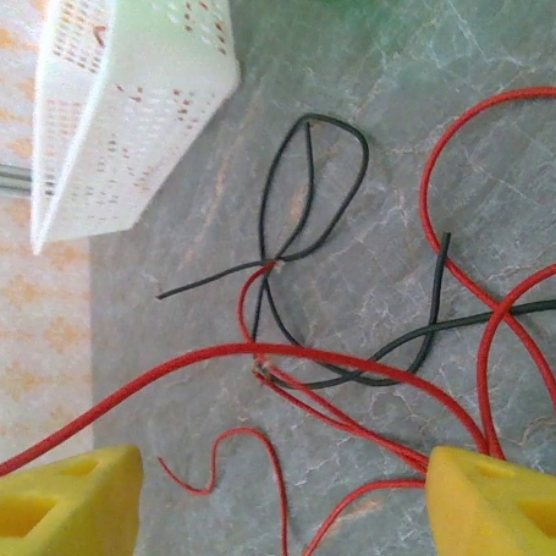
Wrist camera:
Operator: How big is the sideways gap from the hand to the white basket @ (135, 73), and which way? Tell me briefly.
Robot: Probably 94 millimeters left.
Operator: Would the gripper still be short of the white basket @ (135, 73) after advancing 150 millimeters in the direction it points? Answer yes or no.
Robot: Yes.
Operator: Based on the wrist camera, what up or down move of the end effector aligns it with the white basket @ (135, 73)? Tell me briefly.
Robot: About 64 millimeters up.
